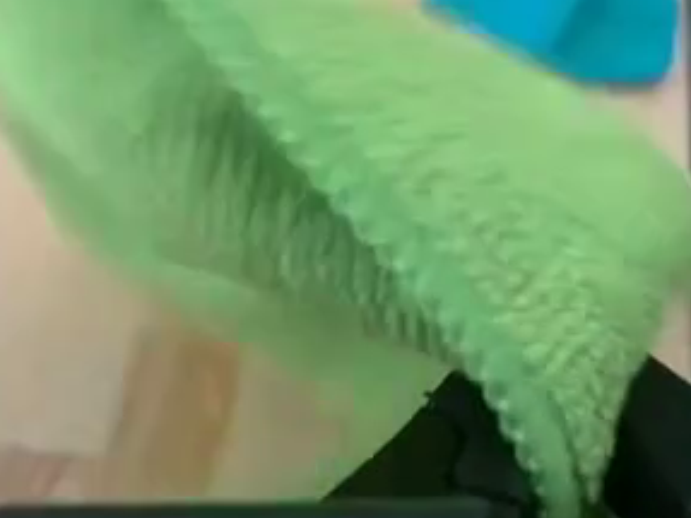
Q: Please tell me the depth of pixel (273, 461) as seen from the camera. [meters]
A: Roughly 0.328 meters from the viewpoint.
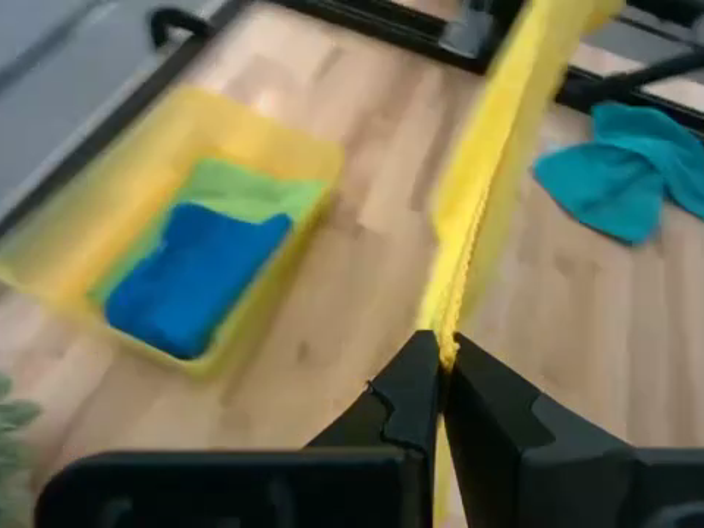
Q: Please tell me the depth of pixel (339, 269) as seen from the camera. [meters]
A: Roughly 0.475 meters from the viewpoint.
